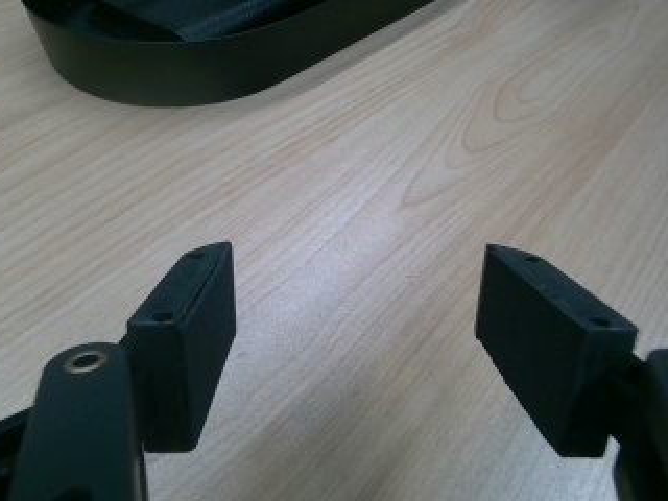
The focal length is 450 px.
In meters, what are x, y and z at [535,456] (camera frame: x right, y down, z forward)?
(0.053, 0.055, 0.122)

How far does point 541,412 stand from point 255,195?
0.414 ft

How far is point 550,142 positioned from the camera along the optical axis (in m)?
0.206

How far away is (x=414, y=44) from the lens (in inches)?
9.99

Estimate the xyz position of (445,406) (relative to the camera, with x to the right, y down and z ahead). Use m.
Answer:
(0.031, 0.044, 0.129)

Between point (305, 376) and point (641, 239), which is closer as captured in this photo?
point (305, 376)

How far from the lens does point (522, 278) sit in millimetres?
83

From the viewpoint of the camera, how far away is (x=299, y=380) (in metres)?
0.130

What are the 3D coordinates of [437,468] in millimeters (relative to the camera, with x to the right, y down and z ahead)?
(27, 57, 119)

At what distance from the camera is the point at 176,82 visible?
196 mm

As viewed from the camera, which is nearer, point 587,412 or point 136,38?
point 587,412

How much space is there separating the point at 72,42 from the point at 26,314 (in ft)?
0.401

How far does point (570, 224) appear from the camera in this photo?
17.5cm

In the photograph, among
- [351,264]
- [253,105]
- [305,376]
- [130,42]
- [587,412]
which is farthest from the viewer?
[253,105]

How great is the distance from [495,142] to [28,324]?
193 millimetres

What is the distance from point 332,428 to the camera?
123mm

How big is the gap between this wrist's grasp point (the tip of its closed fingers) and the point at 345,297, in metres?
0.036

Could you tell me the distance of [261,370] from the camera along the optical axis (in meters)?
0.131

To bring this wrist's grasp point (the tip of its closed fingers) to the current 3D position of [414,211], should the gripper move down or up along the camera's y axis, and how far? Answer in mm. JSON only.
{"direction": "up", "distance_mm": 22}

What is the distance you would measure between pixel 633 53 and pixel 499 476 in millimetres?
253

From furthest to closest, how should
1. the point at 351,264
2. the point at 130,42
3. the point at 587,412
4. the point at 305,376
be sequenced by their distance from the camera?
the point at 130,42
the point at 351,264
the point at 305,376
the point at 587,412

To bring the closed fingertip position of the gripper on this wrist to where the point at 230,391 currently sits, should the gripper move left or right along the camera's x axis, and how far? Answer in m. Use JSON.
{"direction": "left", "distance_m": 0.034}

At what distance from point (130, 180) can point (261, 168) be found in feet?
0.170

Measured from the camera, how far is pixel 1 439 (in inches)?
2.29

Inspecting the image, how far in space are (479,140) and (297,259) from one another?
0.104 meters

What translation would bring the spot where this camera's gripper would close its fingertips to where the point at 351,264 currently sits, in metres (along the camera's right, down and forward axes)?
(0.002, -0.003, 0.043)

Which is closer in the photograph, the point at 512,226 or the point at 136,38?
the point at 512,226
